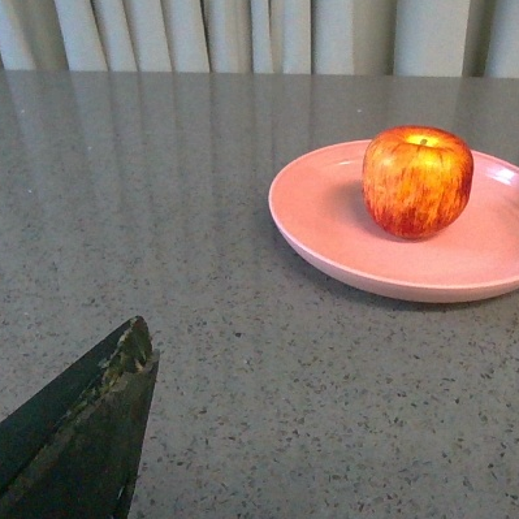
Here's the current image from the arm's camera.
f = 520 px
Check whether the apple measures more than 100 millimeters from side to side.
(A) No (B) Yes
A

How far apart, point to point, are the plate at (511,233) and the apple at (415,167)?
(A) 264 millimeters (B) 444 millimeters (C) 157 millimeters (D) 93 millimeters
D

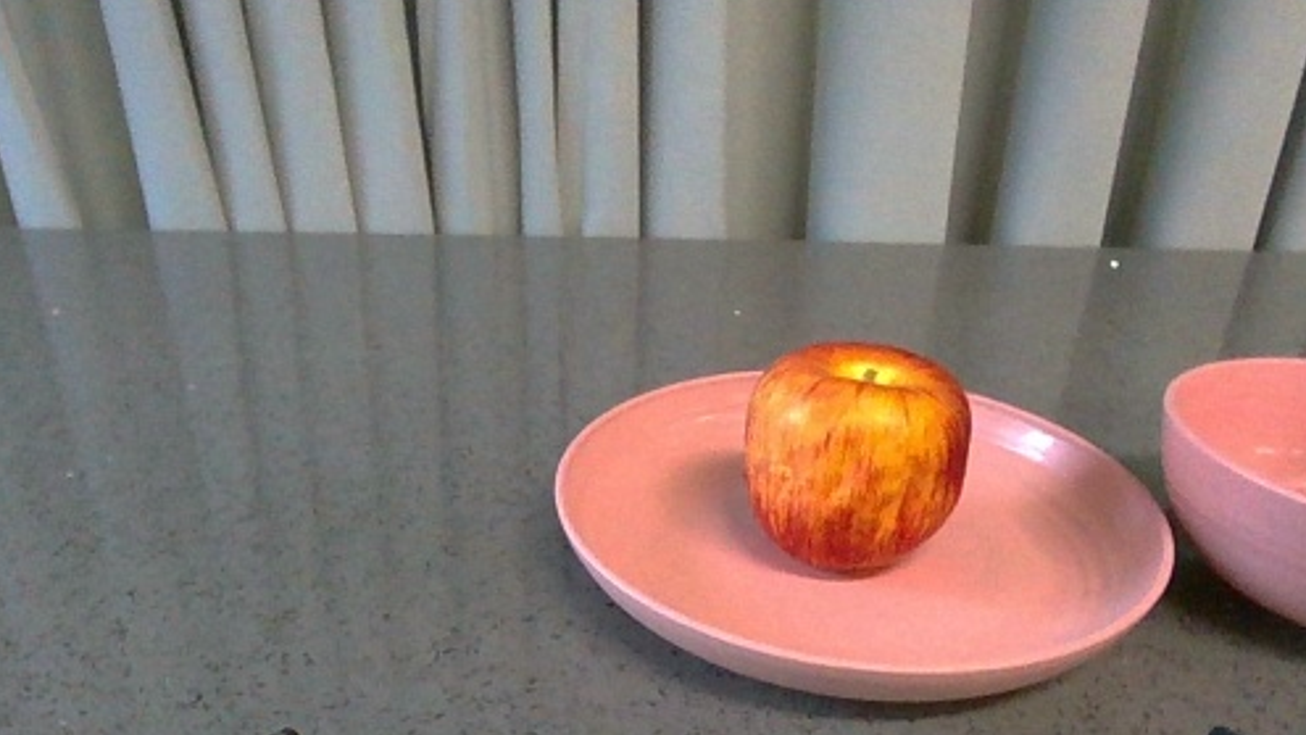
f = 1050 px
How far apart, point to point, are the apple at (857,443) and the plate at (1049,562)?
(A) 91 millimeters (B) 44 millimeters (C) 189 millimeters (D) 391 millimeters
A

